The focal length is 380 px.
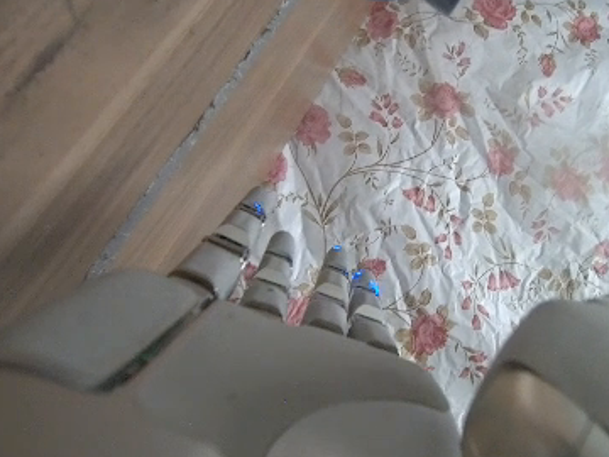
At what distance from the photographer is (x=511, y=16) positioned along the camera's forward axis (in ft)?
1.85

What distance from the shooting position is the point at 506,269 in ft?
1.63

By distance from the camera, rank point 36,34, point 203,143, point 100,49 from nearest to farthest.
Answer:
1. point 36,34
2. point 100,49
3. point 203,143

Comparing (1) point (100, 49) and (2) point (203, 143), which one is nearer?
(1) point (100, 49)

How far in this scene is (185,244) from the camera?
0.36 meters

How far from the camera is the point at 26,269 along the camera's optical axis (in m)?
0.18

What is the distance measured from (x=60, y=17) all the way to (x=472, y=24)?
1.956ft

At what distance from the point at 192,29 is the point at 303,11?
153 millimetres

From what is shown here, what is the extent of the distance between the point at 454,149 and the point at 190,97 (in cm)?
42.2

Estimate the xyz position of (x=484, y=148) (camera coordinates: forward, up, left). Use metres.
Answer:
(0.535, 0.114, -0.276)

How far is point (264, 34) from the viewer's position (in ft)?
0.89

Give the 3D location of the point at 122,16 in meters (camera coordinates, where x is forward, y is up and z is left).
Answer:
(0.154, 0.071, 0.064)

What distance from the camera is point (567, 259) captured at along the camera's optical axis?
50.5 cm

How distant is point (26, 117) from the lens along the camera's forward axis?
143mm

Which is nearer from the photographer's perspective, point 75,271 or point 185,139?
point 75,271

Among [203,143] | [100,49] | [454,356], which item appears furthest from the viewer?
[454,356]

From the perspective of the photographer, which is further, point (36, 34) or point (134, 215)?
point (134, 215)

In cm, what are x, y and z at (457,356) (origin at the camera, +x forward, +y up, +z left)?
(46.6, -15.8, -20.5)

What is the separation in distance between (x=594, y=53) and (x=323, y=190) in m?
0.51

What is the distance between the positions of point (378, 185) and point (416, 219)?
71mm

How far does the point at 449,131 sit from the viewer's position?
53.8 cm

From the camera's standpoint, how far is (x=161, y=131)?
0.728 feet

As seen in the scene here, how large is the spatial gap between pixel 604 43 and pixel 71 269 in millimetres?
775
